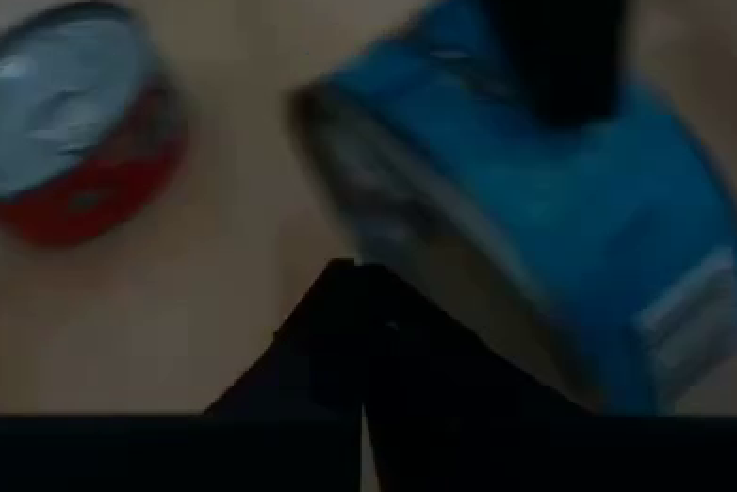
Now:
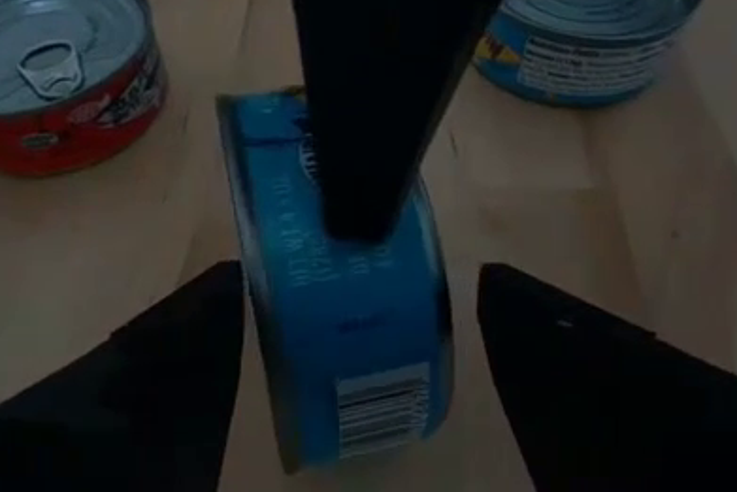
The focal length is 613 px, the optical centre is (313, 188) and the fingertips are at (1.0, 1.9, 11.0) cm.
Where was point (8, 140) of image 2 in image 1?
[55, 207]
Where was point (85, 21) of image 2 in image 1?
[80, 61]
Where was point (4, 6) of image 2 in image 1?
[0, 75]
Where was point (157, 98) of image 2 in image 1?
[183, 114]
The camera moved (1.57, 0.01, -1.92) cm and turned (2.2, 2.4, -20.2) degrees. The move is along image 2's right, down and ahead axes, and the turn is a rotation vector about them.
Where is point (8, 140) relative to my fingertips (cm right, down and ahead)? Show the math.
Same point in image 1: (55, 207)
Lens distortion: small, but the parallax is too slight for a reliable depth
Depth by eye ≈ 20.4 cm
Right of the camera = (x - centre x) · depth / focal length = (8 - 313) · 20.4 / 613 = -10.2 cm
Down from the camera = (y - centre y) · depth / focal length = (140 - 188) · 20.4 / 613 = -1.6 cm
From the fingertips = (right, down, depth) - fingertips = (-10.2, -1.6, 20.4) - (1.0, 1.9, 11.0) = (-11.2, -3.5, 9.4) cm
If I closed now, would that point be between the fingertips? no
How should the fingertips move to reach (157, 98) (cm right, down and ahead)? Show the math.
Same point in image 1: (183, 114)
Lens distortion: small
Corrected for the turn = (183, 114) rotated by (-2.2, -2.4, 20.2) degrees = (187, 92)
Parallax in x = 187 - 157 = 30 px
Pixels from centre = 187 - 313 = -126 px
Depth = (focal length · move right - pixels from centre · move ahead) / parallax = (613 · 1.57 - (-126) · (-1.92)) / 30 = (962.41 - 241.92) / 30 = 720.49 / 30 = 24.0 cm
Right of the camera = (x - centre x) · depth / focal length = (157 - 313) · 24.0 / 613 = -6.1 cm
Down from the camera = (y - centre y) · depth / focal length = (98 - 188) · 24.0 / 613 = -3.5 cm
From the fingertips = (right, down, depth) - fingertips = (-6.1, -3.5, 24.0) - (1.0, 1.9, 11.0) = (-7.1, -5.4, 13.0) cm
If I closed now, would that point be between the fingertips? no
